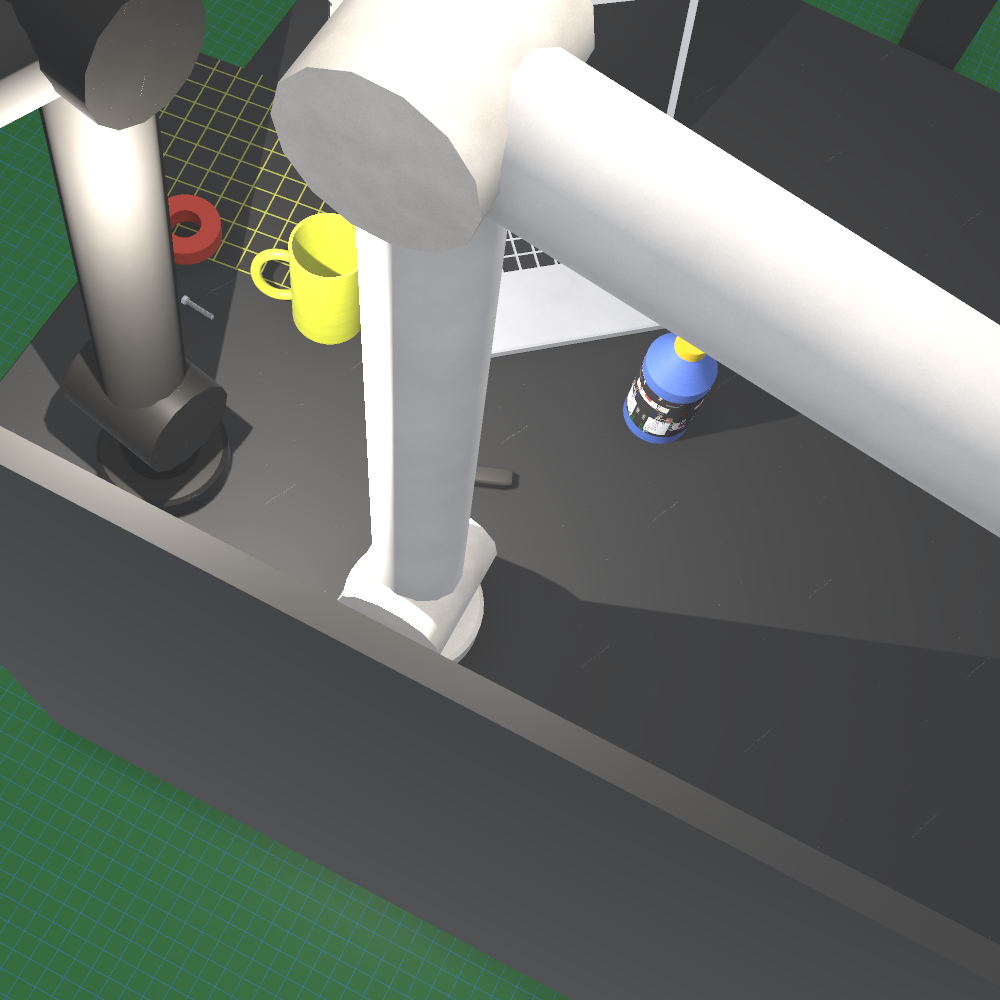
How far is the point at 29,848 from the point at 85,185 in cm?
126.1

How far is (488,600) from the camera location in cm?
113.4

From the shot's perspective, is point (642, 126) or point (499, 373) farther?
point (499, 373)

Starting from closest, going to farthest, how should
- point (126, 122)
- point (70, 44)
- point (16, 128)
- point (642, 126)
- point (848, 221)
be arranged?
point (642, 126) < point (70, 44) < point (126, 122) < point (848, 221) < point (16, 128)

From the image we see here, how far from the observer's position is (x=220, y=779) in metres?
1.473

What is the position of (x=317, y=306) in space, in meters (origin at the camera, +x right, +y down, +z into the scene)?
(-0.168, -0.178, 1.154)

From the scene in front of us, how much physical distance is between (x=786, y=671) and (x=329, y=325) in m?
0.533

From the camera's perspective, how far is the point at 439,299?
59.2 centimetres

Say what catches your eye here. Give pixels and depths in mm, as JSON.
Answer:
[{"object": "bottle", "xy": [668, 389], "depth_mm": 1124}, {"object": "mug", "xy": [314, 295], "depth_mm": 1138}]

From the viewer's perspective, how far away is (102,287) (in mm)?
840

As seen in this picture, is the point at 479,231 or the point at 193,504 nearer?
the point at 479,231

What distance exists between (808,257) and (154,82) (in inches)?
15.36

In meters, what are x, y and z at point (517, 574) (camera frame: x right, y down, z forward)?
(0.016, 0.068, 1.147)

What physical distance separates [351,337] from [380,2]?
76.0 centimetres

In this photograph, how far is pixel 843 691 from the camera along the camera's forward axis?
1141 mm

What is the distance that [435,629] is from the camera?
3.234ft

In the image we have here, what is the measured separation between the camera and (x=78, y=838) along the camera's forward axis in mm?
1748

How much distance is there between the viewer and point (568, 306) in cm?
125.1
